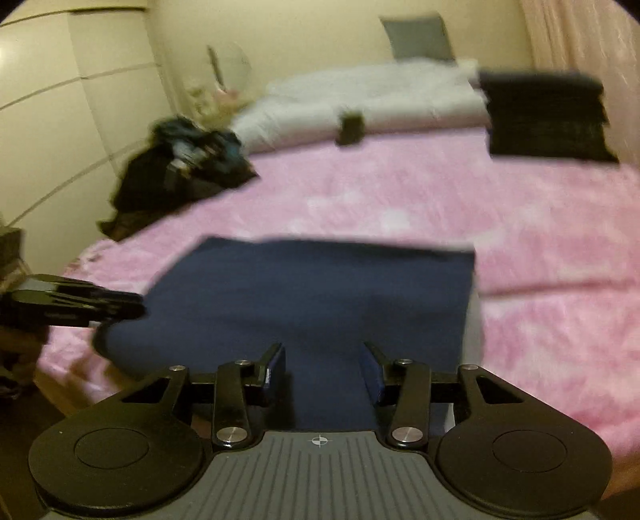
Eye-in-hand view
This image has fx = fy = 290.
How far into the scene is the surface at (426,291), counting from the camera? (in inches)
8.5 inches
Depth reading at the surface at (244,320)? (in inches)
8.2 inches
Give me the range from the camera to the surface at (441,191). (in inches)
16.9 inches
